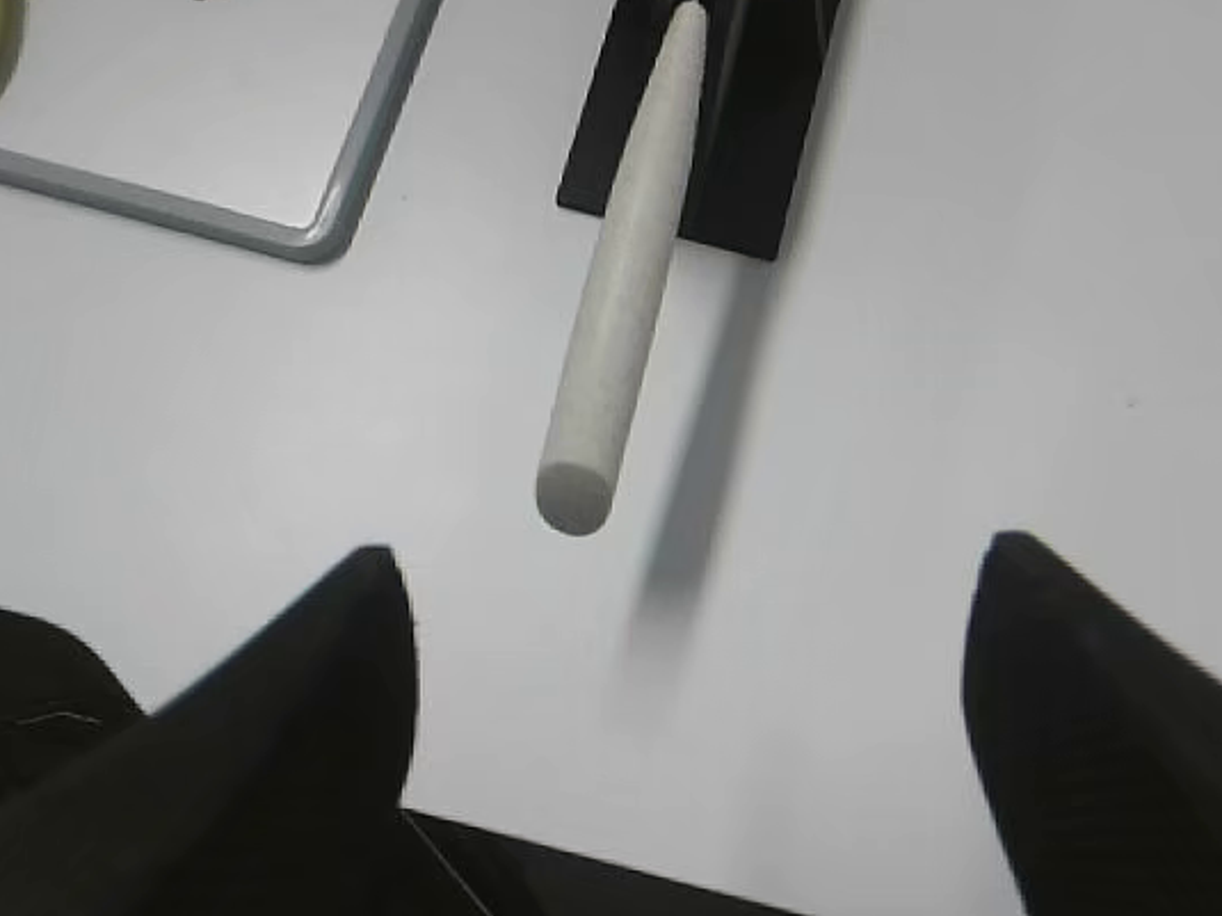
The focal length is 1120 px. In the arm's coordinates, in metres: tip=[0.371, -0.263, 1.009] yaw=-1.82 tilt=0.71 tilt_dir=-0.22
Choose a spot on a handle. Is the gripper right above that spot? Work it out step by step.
Handle: pixel (611, 339)
Where the gripper would land: (702, 691)
Offset right in the picture ≈ -0.020 m
Offset up in the picture ≈ 0.074 m
Picture right, in the arm's axes = (cos(yaw), sin(yaw)) = (cos(-1.82), sin(-1.82)) = (-0.247, -0.969)
Picture up, in the arm's axes = (-sin(yaw), cos(yaw)) = (0.969, -0.247)
Move = offset right · picture right + offset up · picture up = -0.020 · (-0.247, -0.969) + 0.074 · (0.969, -0.247) = (0.077, 0.001) m
Target = tip + move = (0.371, -0.263) + (0.077, 0.001) = (0.448, -0.262) m
Length of the move = √(0.077² + 0.001²) = 0.077 m
Lined up (within 0.02 m)? 0.077 ≥ 0.02, so no
